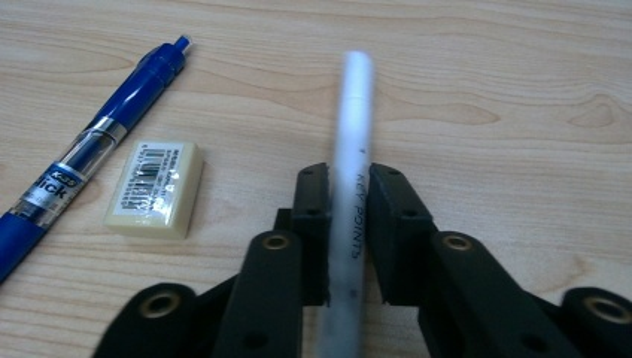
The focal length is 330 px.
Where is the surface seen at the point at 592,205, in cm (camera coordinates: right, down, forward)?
(9.9, 1.0, 11.5)

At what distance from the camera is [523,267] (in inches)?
4.12

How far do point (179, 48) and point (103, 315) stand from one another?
10.9 cm

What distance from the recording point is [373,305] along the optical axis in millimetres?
84

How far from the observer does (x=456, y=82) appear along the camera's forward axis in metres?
0.143

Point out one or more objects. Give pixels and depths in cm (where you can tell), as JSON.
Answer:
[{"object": "eraser", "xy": [154, 188], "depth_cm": 10.3}, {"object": "white pen", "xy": [356, 112]}, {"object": "blue pen", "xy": [103, 130], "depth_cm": 12.0}]

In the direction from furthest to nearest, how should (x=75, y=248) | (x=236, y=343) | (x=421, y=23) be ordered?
1. (x=421, y=23)
2. (x=75, y=248)
3. (x=236, y=343)

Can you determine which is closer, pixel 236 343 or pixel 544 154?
pixel 236 343

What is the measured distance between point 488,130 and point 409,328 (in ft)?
0.277

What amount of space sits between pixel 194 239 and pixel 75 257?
0.039 m

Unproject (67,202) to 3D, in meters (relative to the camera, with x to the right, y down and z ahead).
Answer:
(-0.086, 0.008, 0.111)

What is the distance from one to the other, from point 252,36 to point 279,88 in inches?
1.47

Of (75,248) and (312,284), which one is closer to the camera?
(312,284)

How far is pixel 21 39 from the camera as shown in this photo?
157 mm

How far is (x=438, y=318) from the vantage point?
0.220ft

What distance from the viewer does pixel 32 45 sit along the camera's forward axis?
0.154 m

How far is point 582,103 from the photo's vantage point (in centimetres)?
13.8

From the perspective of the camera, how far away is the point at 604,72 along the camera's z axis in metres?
0.147
